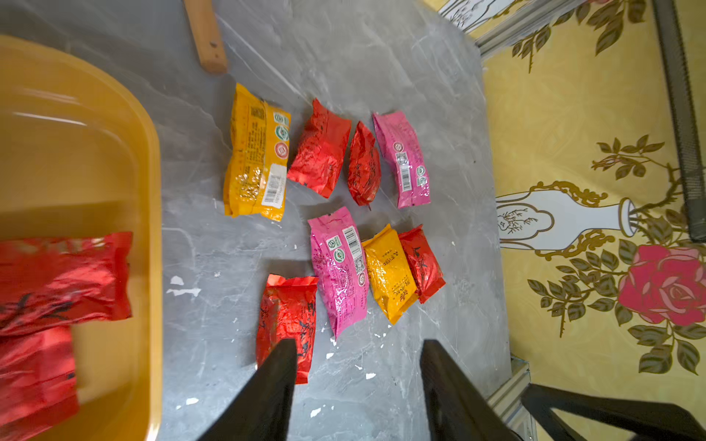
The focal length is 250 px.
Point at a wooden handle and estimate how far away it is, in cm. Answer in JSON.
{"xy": [211, 48], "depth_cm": 22.2}
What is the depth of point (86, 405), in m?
0.17
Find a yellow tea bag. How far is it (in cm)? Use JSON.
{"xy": [388, 267], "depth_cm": 30.5}
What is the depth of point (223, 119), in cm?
24.4
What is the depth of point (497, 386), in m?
0.50
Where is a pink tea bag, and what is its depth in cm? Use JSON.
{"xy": [400, 149], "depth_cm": 33.9}
